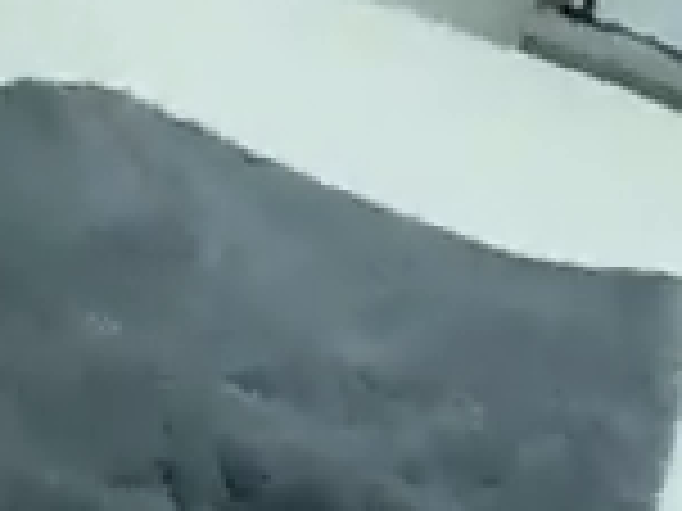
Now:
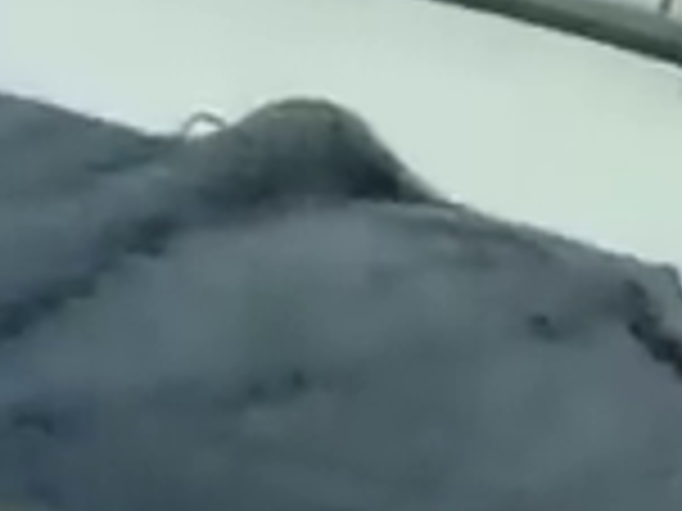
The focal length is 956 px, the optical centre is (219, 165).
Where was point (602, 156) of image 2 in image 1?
out of view
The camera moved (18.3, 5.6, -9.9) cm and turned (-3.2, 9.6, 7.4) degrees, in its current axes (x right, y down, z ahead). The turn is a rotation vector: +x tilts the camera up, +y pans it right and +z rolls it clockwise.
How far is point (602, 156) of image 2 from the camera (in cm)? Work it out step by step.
In image 1: out of view, so can't triangulate
Depth by eye ≈ 70.4 cm
